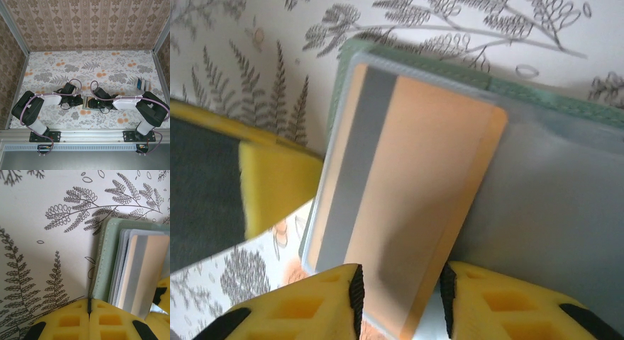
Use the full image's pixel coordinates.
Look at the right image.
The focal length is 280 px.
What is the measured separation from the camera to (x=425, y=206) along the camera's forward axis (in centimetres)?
8.7

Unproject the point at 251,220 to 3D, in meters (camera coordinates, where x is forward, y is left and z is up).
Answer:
(0.096, 0.052, -0.018)

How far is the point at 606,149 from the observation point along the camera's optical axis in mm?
70

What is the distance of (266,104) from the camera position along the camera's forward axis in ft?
0.478

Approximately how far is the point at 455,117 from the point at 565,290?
58mm

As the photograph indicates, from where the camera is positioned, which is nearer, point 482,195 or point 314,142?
point 482,195

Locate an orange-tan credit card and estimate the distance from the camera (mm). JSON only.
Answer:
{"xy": [419, 177], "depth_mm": 86}

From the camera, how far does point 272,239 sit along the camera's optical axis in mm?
153

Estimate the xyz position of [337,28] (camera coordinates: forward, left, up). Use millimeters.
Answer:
(117, 26, 60)

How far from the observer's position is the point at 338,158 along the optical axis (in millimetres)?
103

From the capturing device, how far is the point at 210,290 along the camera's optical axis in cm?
19.7

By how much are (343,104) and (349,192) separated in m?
0.032

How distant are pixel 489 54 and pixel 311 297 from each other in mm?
87

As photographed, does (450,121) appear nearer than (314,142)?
Yes

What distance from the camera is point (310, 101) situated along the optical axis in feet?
0.422

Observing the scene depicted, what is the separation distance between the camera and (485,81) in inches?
3.32

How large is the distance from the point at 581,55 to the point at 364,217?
0.270 feet

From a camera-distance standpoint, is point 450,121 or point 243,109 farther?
point 243,109
